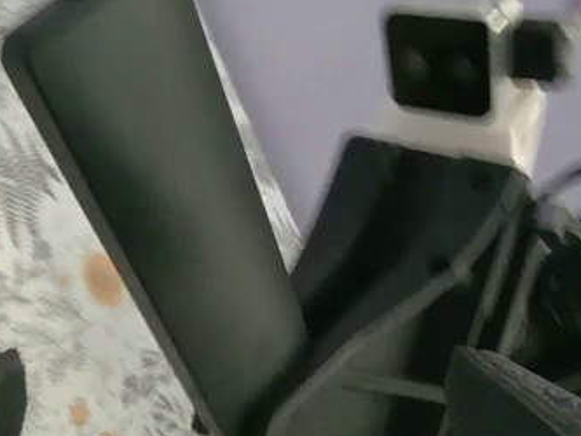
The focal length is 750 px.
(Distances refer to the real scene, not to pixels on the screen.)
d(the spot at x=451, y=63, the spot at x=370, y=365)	0.109 meters
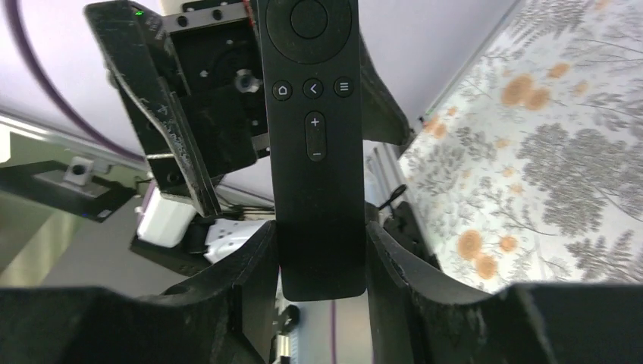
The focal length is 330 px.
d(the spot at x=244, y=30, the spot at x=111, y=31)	0.074 meters
